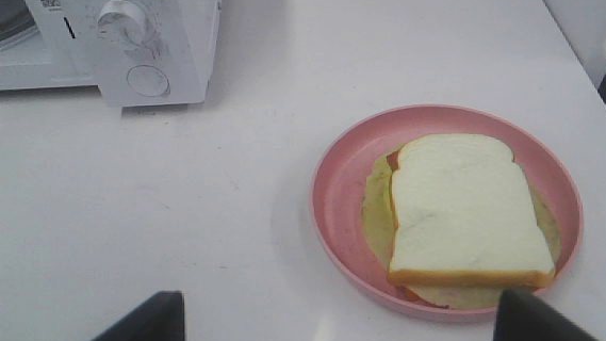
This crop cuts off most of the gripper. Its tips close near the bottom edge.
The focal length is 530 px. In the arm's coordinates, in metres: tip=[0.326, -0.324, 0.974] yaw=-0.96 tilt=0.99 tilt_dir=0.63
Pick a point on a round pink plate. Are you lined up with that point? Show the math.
Round pink plate: at (338, 184)
Spot straight below the gripper: below the image
Offset right in the image ≈ -0.002 m
Offset up in the image ≈ 0.224 m
Image right, in the arm's axes = (cos(yaw), sin(yaw)) = (cos(-0.96), sin(-0.96)) = (0.574, -0.819)
Image up, in the arm's axes = (-sin(yaw), cos(yaw)) = (0.819, 0.574)
Move = offset right * image right + offset up * image up = -0.002 * (0.574, -0.819) + 0.224 * (0.819, 0.574) = (0.182, 0.130) m
Goal = tip + move = (0.326, -0.324) + (0.182, 0.130) = (0.508, -0.194) m
Distance to move = sqrt(0.182^2 + 0.130^2) = 0.224 m
Lined up (within 0.02 m)? 0.224 >= 0.02, so no
